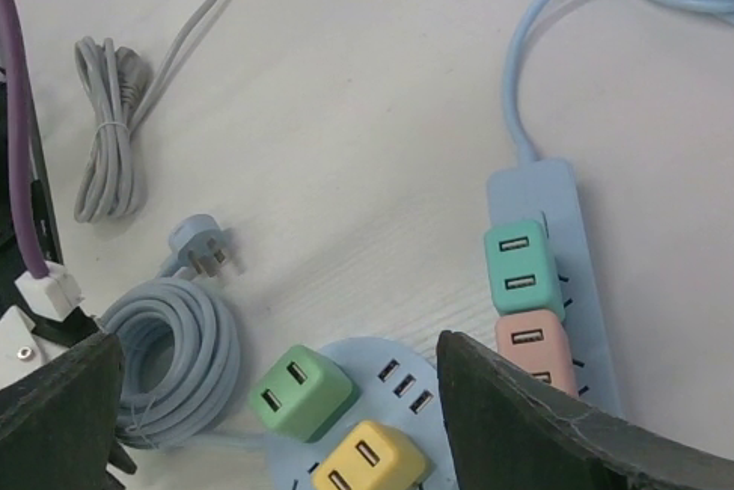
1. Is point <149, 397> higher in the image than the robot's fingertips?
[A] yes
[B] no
[B] no
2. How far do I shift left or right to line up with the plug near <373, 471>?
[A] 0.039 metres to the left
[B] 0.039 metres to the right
[B] 0.039 metres to the right
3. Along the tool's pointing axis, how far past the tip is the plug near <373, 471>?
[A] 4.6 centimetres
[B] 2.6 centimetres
[B] 2.6 centimetres
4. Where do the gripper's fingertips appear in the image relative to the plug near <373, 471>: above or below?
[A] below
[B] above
[B] above
